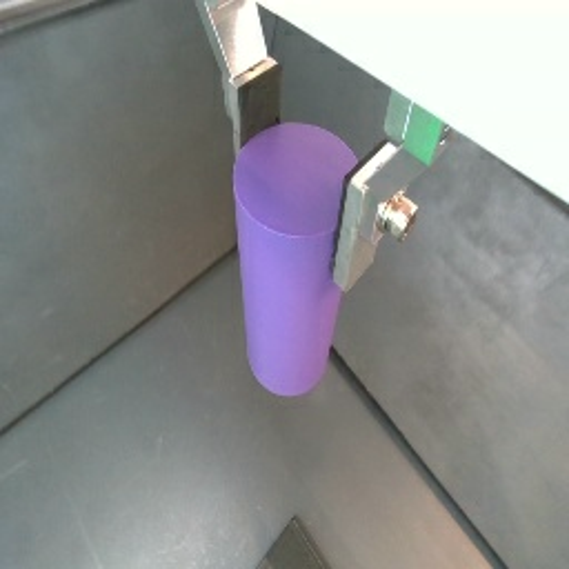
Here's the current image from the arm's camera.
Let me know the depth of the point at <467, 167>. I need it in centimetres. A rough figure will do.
31

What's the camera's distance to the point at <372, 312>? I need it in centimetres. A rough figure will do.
35

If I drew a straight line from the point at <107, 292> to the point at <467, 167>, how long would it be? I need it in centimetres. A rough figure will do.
35

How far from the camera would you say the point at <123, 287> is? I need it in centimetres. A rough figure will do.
34

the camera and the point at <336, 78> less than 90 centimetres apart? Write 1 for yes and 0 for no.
1

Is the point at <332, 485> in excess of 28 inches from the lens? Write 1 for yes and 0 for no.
0

